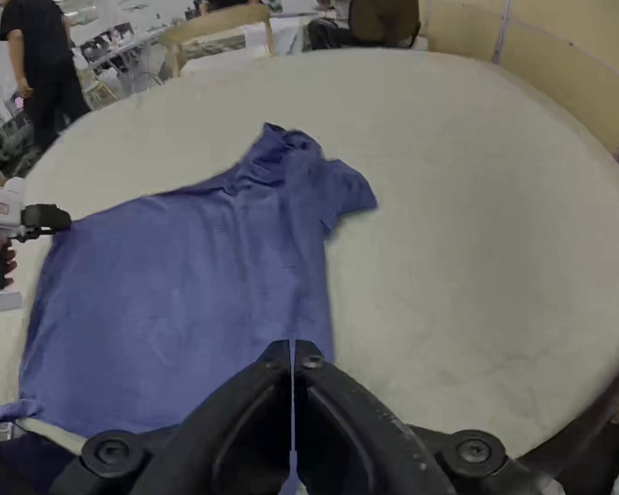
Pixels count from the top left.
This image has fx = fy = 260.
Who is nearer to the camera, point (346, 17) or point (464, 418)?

point (464, 418)

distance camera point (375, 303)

approximately 244 millimetres

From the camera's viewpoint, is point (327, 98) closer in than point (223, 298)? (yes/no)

no

